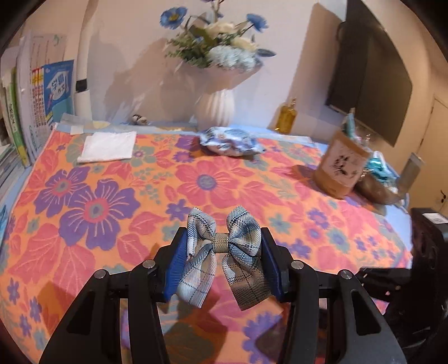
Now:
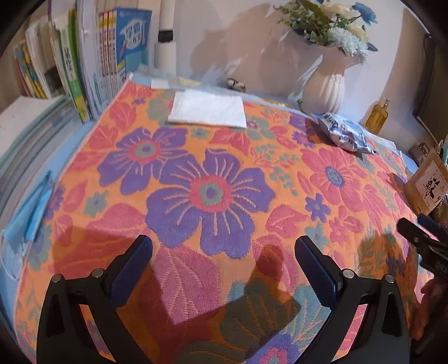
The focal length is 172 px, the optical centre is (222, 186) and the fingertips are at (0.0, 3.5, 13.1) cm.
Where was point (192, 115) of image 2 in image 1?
[94, 155]
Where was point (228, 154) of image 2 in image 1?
[112, 181]
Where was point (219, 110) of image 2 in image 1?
[115, 146]
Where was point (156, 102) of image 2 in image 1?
[72, 147]
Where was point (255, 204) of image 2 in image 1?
[123, 214]
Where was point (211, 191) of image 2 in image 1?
[96, 209]
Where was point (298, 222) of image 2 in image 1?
[156, 223]
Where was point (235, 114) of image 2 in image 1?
[126, 147]
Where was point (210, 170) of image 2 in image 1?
[98, 195]
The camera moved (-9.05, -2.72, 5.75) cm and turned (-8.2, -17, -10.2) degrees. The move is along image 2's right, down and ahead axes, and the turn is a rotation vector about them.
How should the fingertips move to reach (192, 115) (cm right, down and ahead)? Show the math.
Match in image 1: (94, 155)
Lens distortion: too large to triangulate
Estimated depth ~ 22.4 cm
Right of the camera ~ -4.2 cm
Down from the camera ~ -9.9 cm
From the fingertips = (right, down, depth) - fingertips = (-4.2, -9.9, 22.4) - (0.0, 3.5, 13.1) = (-4.2, -13.4, 9.3) cm
Between the fingers? no
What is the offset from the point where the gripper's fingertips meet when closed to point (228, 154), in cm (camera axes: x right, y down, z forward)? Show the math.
Match in image 1: (112, 181)
Lens distortion: too large to triangulate
Estimated depth ~ 18.8 cm
Right of the camera = (x - centre x) * depth / focal length = (228 - 222) * 18.8 / 172 = 0.7 cm
Down from the camera = (y - centre y) * depth / focal length = (154 - 186) * 18.8 / 172 = -3.5 cm
From the fingertips = (right, down, depth) - fingertips = (0.7, -3.5, 18.8) - (0.0, 3.5, 13.1) = (0.7, -7.0, 5.7) cm
Between the fingers? no
